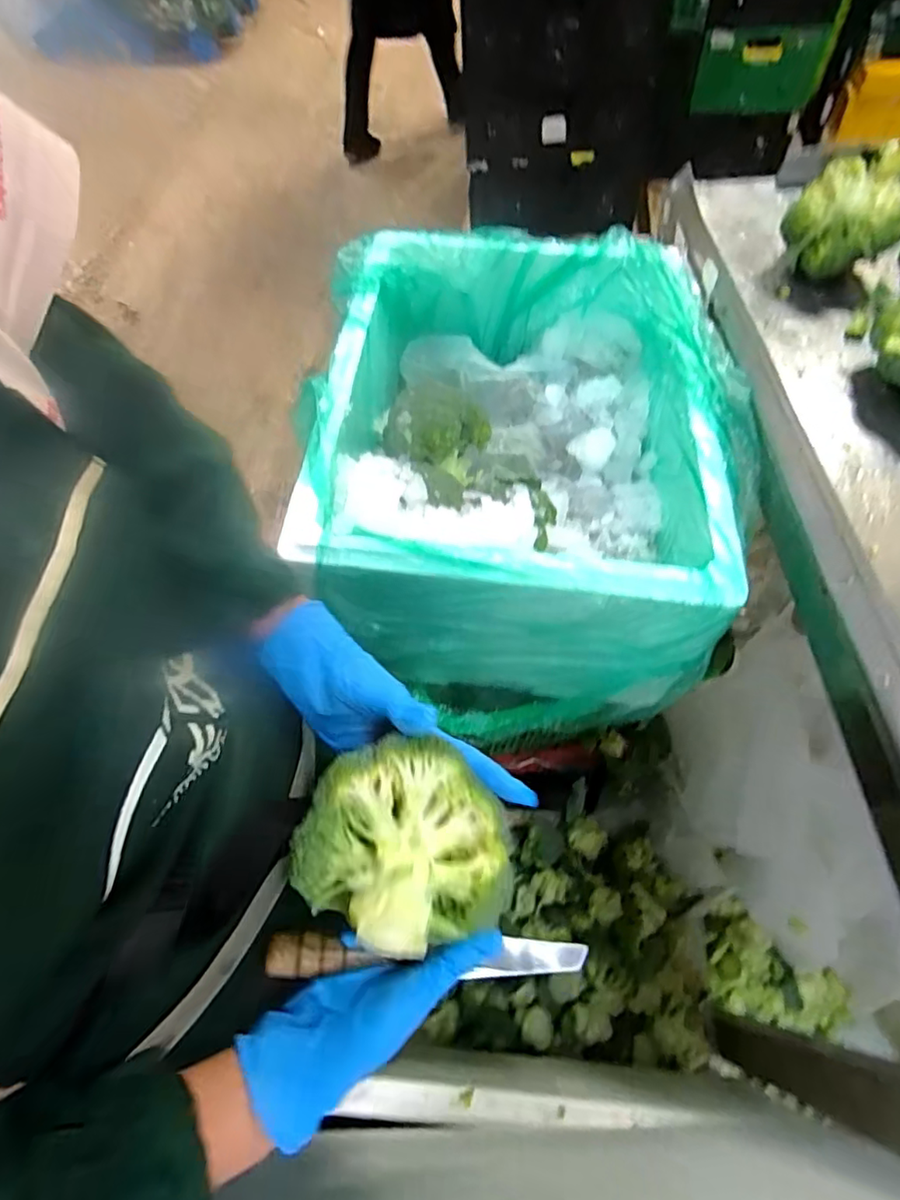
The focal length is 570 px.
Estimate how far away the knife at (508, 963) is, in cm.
35.8
